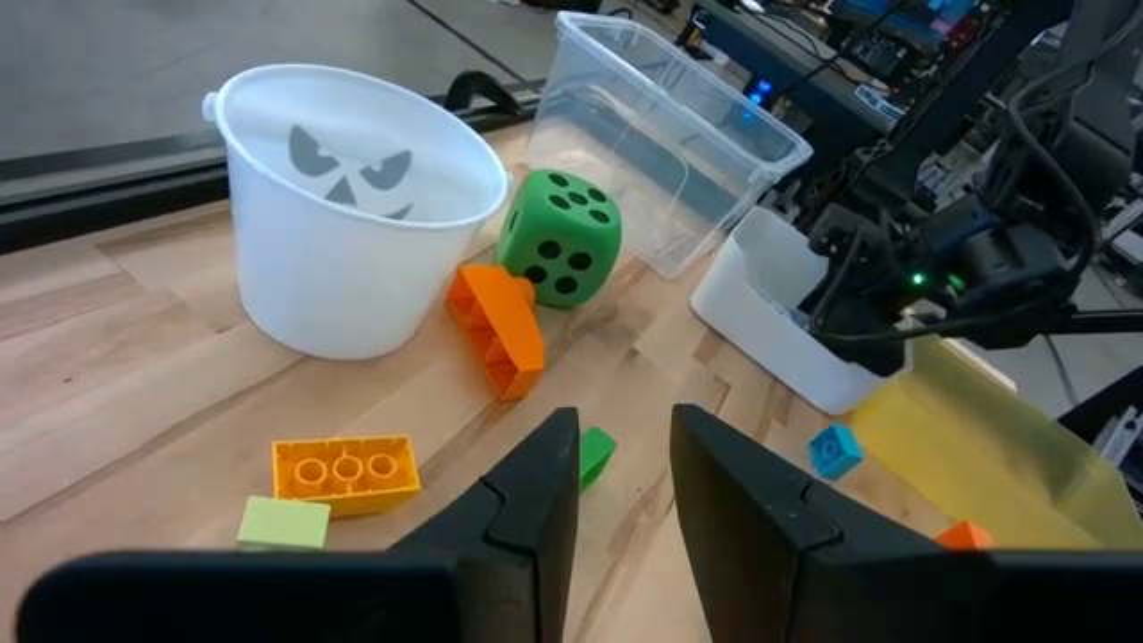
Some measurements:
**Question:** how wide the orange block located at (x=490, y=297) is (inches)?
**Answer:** ~1.9 inches

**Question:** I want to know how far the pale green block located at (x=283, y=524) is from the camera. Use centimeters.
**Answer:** ~23.5 centimeters

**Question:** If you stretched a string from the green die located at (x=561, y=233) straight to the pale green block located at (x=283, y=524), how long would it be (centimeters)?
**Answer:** ~25.9 centimeters

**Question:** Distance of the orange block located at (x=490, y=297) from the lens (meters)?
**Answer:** ~0.392 meters

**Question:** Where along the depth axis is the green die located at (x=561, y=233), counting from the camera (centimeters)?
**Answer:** ~41.7 centimeters

